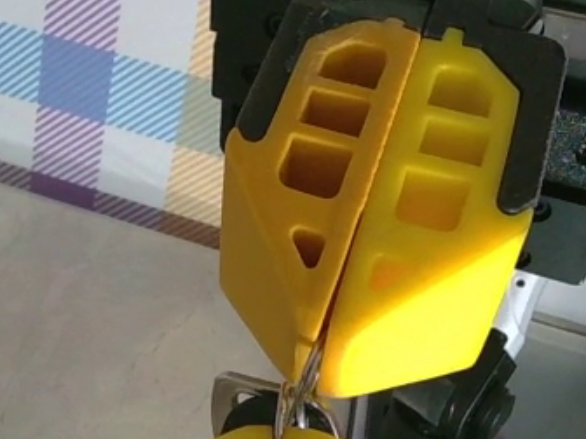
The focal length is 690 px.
**distance camera pixel [267, 96]
Use centimetres. Round it.**
12cm

**What's the length of the vector from pixel [93, 380] to pixel [267, 96]? Use centimetres. Round it.**
48cm

**What distance is pixel [400, 216] from the camera at? Use centimetres. Round it.**
11cm

**camera distance: pixel [501, 189] less than pixel [569, 114]? Reply YES or NO.**
YES

**Hey, which is nearer the camera, pixel [307, 112] or pixel [93, 380]?**
pixel [307, 112]

**I'd like the distance from the camera to pixel [515, 431]. Use centimetres. Round it.**
62cm

**I want to know how far pixel [307, 112] is from pixel [501, 189]. Use centimetres. Round it.**
3cm

